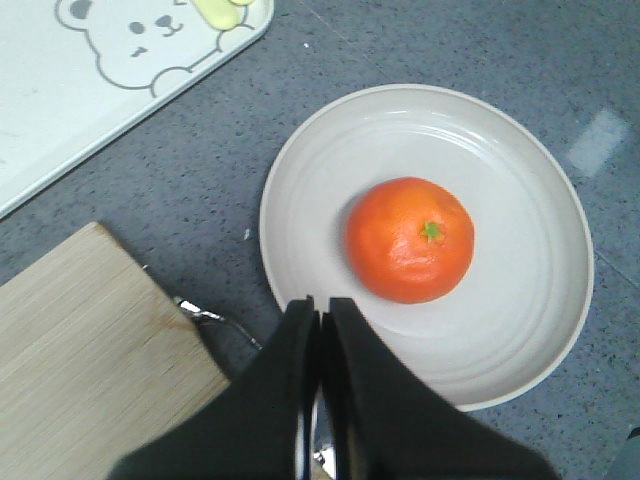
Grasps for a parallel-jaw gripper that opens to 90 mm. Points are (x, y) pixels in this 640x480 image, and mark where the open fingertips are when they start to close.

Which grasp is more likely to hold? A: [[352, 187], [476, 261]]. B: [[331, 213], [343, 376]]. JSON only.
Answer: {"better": "A", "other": "slips"}

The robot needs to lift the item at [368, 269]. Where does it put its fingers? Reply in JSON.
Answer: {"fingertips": [[348, 187], [462, 304]]}

